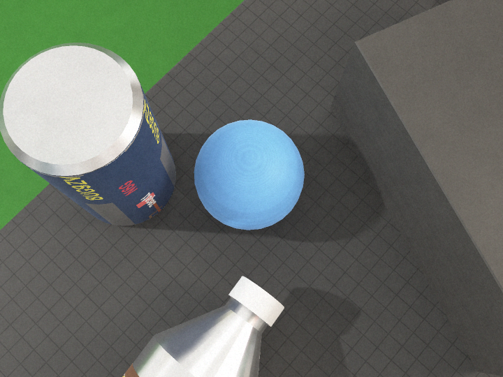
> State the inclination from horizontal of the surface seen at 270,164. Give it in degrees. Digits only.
23
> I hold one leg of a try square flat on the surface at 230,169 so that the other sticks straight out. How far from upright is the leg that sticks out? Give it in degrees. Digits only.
23
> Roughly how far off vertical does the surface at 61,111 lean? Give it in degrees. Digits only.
90
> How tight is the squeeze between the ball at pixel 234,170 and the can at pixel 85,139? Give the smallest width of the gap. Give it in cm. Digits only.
1.6
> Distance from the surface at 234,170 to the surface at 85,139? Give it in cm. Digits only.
8.6
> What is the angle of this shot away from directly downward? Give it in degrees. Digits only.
15
